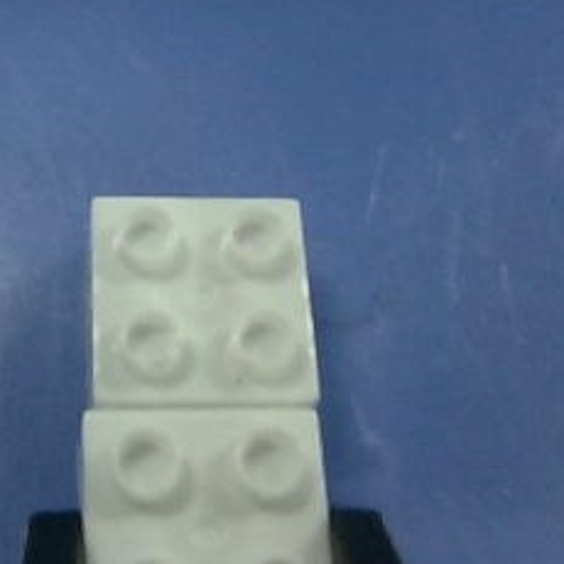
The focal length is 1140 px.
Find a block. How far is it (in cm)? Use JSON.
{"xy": [199, 300], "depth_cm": 16.4}
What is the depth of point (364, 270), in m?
0.192
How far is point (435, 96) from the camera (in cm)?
20.9
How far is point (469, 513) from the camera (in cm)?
17.4
